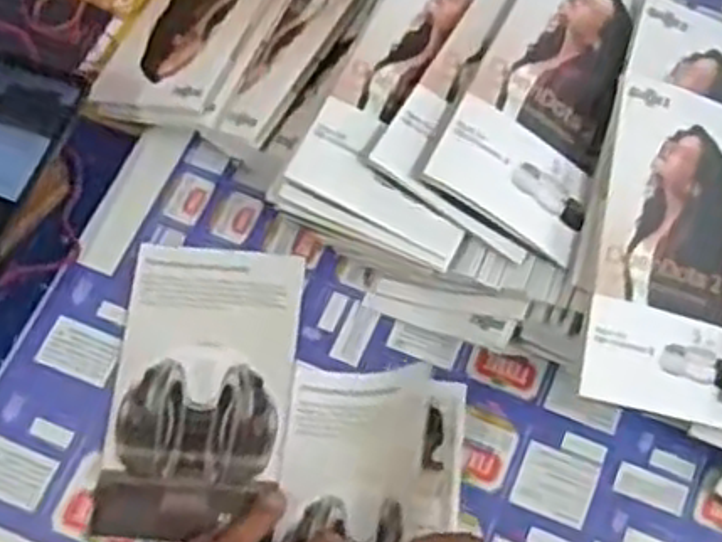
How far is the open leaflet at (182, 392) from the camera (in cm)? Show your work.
Endpoints: (228, 249), (174, 541)
Actual span ≈ 17.3 cm
Span in pixels = √((228 - 174)² + (541 - 249)²) = 297 px
Focal length ≈ 1020 px
Distance from the camera = focal length × actual span / span in pixels = 1020 × 17.3 / 297 = 59.4 cm
